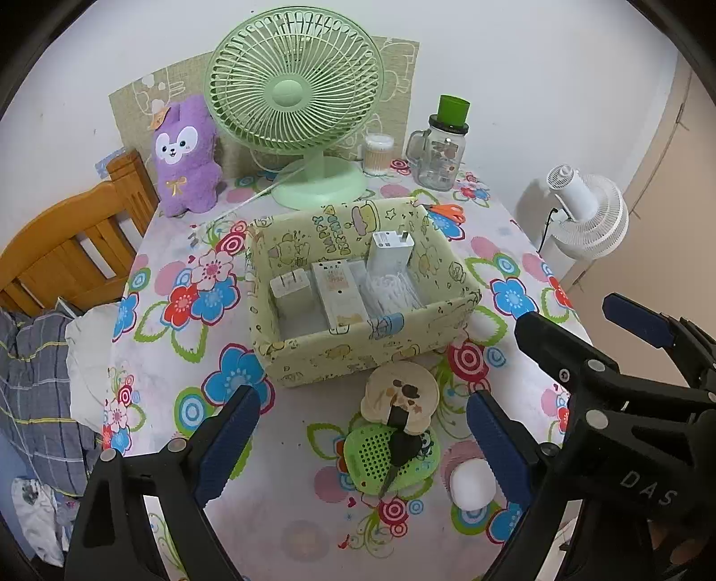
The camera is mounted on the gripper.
the fuzzy purple plush seen at 185,157 vs pixel 363,90 closest ... pixel 363,90
camera-to-paper-wrapped box seen at 358,353 distance (m) ... 0.232
the glossy green plastic fan seen at 293,90 depth (from camera) (m) ... 0.218
pixel 560,191 depth (m) ... 0.520
depth reading for pixel 300,365 (m) ... 0.220
